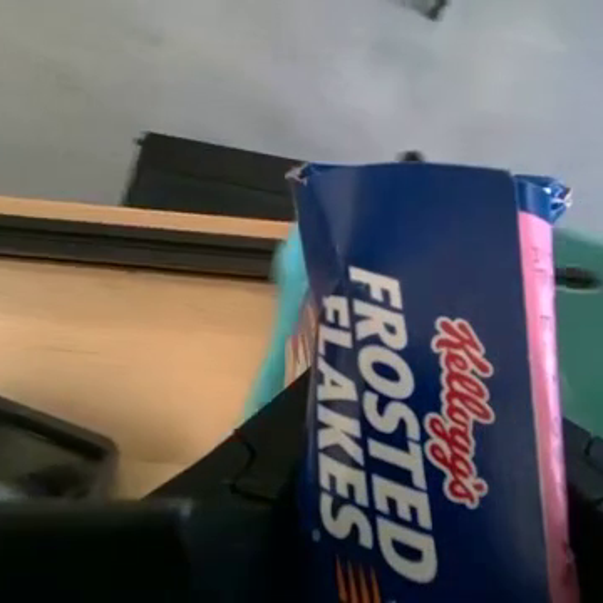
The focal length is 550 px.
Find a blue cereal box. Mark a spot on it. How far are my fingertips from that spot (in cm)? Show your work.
Where the fingertips would meet: at (402, 391), depth ≈ 10.9 cm
Blue cereal box: at (436, 505), depth ≈ 6.1 cm
Forward = object depth - fingertip depth = 6.1 - 10.9 = -4.8 cm
Right of the fingertips ≈ -0.1 cm
Down from the fingertips ≈ 0.5 cm
Total distance = √(forward² + right² + down²) = √((-4.8)² + (-0.1)² + 0.5²) = 4.8 cm
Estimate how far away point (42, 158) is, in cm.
116.6
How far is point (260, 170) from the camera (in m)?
0.700
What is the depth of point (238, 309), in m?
0.300
